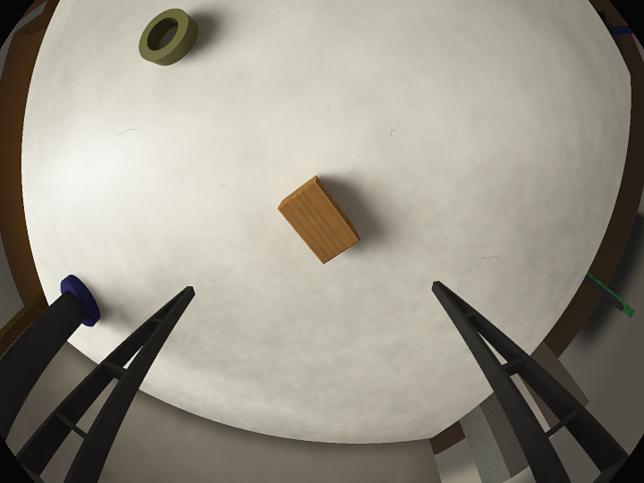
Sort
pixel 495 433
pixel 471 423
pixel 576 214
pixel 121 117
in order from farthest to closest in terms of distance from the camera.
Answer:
pixel 471 423, pixel 495 433, pixel 576 214, pixel 121 117

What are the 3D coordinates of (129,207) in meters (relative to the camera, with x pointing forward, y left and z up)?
(0.176, 0.193, 0.034)

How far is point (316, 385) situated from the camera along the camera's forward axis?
280mm

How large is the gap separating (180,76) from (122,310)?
0.297 metres

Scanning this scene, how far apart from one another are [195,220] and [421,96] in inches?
8.50

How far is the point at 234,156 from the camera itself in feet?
0.541

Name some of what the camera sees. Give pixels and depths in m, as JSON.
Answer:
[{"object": "block", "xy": [318, 220], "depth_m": 0.159}]

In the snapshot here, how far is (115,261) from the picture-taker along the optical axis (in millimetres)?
199

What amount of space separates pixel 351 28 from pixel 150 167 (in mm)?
205

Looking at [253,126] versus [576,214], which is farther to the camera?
[576,214]

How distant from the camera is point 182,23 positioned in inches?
3.91

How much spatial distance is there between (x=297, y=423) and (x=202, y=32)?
0.557 m

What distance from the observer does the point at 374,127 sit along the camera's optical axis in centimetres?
15.9

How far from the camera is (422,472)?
351 mm

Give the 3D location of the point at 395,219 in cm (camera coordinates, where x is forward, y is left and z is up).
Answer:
(18.8, -6.2, 1.8)

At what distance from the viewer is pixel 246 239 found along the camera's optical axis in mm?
192

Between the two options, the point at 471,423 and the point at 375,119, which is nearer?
the point at 375,119

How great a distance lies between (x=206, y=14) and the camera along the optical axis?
111 mm
